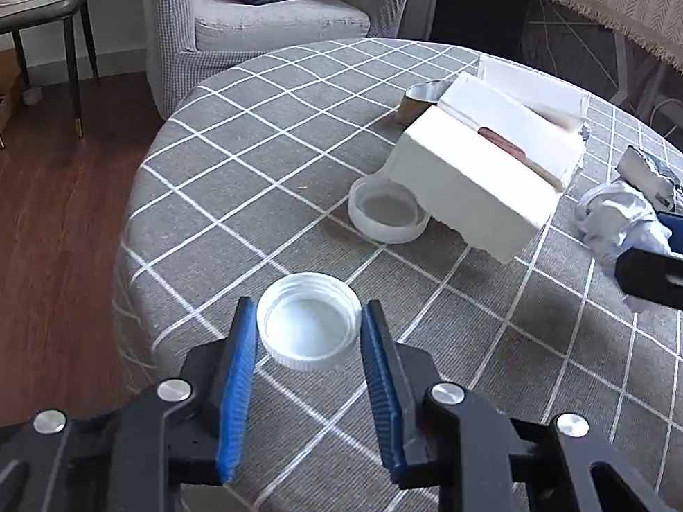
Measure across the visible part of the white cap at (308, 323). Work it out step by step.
Actual span: about 3.1 cm
Edge pixels: (308, 272), (308, 371)
Apparent span = 371 - 272 = 99 px
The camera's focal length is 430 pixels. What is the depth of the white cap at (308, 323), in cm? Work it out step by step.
Depth = focal length * actual span / apparent span = 430 * 3.1 / 99 = 13.5 cm
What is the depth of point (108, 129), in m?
1.213
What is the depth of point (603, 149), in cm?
29.0
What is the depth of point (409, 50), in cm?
40.1
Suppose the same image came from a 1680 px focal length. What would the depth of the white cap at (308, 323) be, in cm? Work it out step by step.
Depth = focal length * actual span / apparent span = 1680 * 3.1 / 99 = 52.6 cm
